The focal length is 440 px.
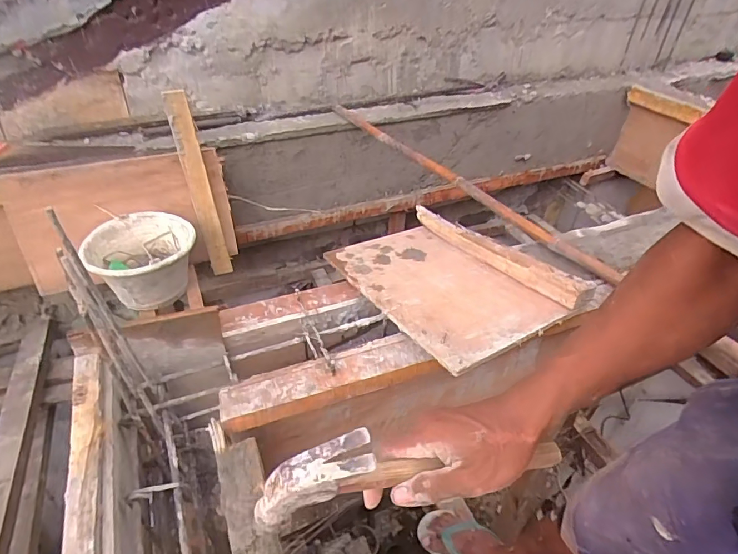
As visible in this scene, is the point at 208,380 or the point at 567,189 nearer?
the point at 208,380

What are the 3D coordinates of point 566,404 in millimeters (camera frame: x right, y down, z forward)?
(161, 103, 361)

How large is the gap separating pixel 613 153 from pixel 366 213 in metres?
1.226

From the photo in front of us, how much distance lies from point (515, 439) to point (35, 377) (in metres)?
1.456

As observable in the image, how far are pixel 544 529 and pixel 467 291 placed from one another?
0.484m

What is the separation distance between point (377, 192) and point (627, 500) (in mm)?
1230

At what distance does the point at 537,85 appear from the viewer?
1.861 metres

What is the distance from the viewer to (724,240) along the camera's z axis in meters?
0.344

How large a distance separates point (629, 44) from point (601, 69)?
0.139m

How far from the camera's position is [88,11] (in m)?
1.097

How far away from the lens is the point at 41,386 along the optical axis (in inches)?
51.57

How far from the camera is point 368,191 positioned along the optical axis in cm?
162.1

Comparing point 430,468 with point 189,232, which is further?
point 189,232

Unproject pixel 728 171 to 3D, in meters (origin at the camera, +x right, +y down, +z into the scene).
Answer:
(0.249, -0.073, 0.307)

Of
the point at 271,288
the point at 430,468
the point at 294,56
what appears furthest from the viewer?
the point at 271,288

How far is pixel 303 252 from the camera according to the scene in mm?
1835

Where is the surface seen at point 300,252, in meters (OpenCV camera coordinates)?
(-0.283, -0.102, 1.830)

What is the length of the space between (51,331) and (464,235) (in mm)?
1437

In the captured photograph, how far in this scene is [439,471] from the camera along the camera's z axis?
0.350 meters

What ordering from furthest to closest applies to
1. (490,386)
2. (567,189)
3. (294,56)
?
(567,189) > (294,56) > (490,386)

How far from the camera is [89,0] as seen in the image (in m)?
1.097

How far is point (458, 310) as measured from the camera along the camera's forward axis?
73.6cm
